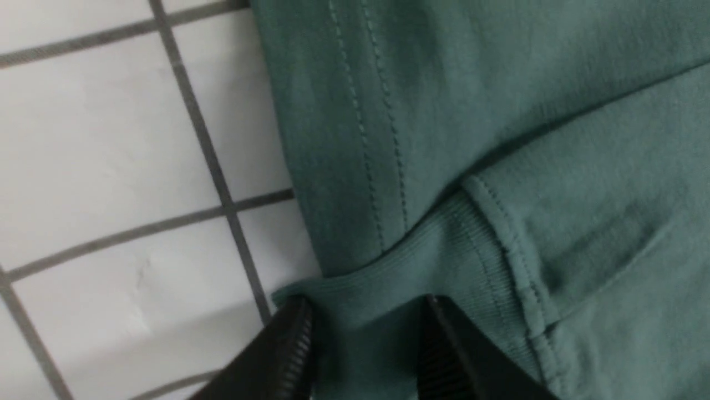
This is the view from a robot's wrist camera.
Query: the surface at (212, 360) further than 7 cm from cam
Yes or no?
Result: Yes.
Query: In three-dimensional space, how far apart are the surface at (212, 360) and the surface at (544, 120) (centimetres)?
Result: 9.5 cm.
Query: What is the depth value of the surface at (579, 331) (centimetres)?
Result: 11.7 cm.
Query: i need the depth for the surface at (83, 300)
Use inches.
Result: 4.3 in.
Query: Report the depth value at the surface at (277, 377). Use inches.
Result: 3.1 in.
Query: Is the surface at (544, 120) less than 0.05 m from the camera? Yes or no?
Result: No.
